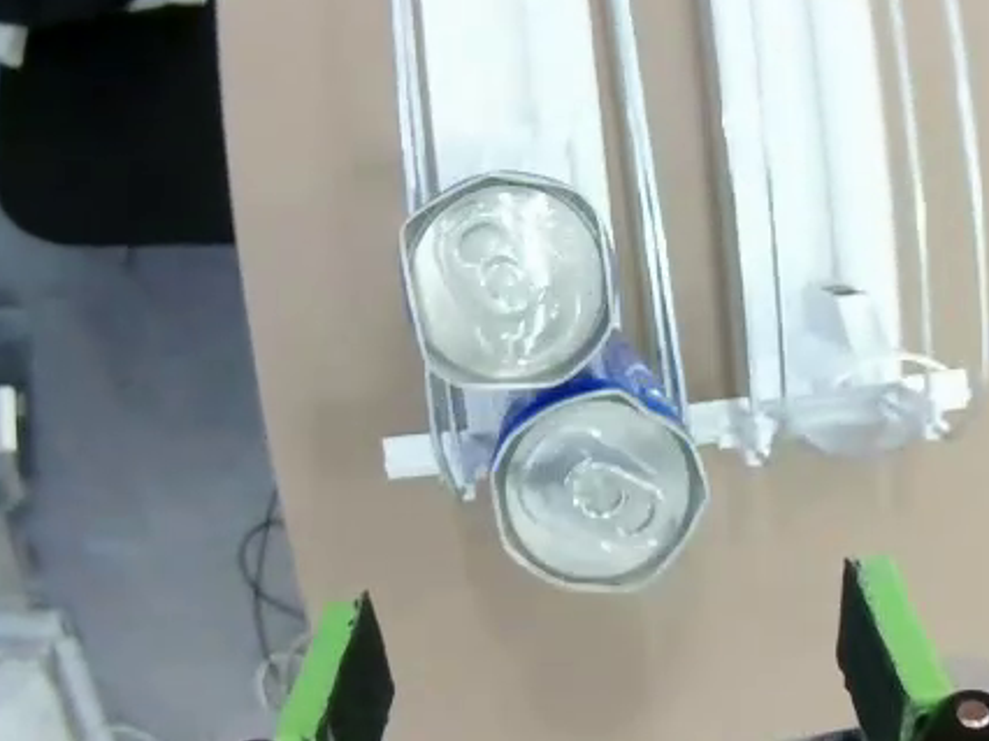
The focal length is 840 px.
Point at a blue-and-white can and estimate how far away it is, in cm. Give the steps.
Location: (597, 468)
Edges: (536, 391), (654, 578)
Apparent size = √((654 - 536)² + (578 - 391)²) = 221 px
True size ≈ 5.4 cm
Distance = focal length × true size / apparent size = 840 × 5.4 / 221 = 20.5 cm
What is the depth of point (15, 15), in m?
0.62
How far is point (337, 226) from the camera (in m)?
0.32
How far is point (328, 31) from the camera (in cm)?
31.0
